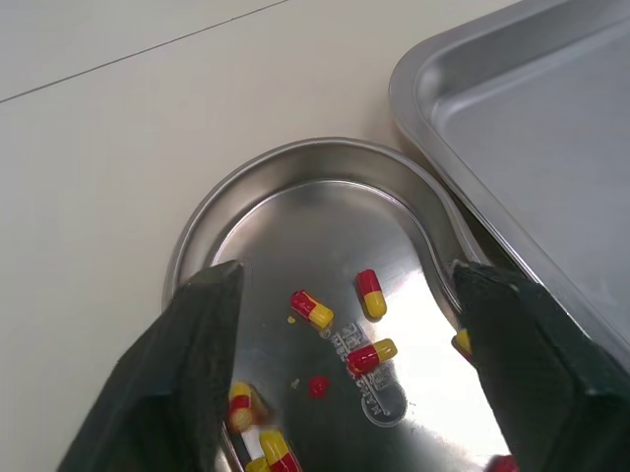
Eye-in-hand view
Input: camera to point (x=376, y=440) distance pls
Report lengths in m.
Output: Approximately 0.127 meters
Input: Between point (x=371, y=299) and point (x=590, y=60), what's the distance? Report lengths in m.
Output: Approximately 0.188 meters
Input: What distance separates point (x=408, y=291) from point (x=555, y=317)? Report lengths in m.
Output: Approximately 0.081 meters
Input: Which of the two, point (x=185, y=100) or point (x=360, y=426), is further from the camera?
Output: Point (x=185, y=100)
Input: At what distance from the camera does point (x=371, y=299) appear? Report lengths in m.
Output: Approximately 0.144 meters
